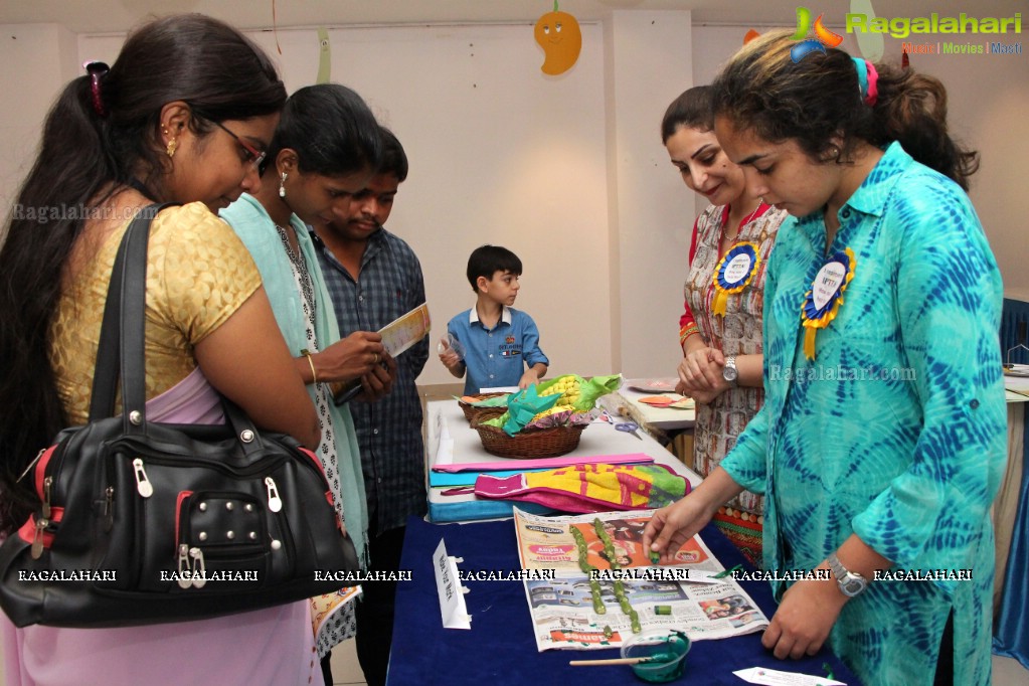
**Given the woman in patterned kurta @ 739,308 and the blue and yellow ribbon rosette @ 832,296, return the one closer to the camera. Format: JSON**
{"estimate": "blue and yellow ribbon rosette"}

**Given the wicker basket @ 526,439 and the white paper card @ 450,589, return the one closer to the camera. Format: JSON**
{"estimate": "white paper card"}

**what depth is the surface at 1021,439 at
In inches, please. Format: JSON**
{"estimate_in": 113.5}

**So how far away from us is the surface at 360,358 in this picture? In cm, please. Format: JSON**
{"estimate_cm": 189.8}

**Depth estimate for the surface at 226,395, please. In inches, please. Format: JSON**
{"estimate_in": 53.4}

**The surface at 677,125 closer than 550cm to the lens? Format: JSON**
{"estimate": true}

